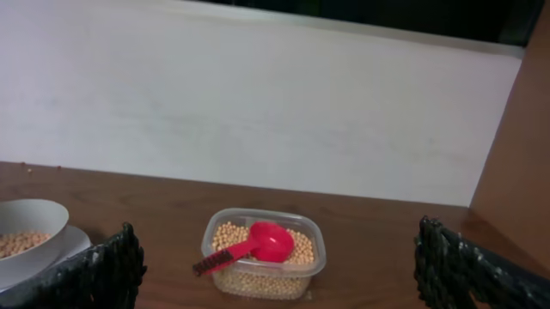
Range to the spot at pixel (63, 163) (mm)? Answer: 605 millimeters
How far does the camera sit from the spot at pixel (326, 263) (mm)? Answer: 441 millimeters
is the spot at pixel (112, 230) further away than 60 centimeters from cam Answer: No
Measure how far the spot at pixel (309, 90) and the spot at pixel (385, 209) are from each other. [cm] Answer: 31.6 centimeters
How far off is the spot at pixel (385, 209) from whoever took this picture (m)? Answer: 0.629 meters
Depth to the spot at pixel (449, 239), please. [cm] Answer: 7.6 centimeters
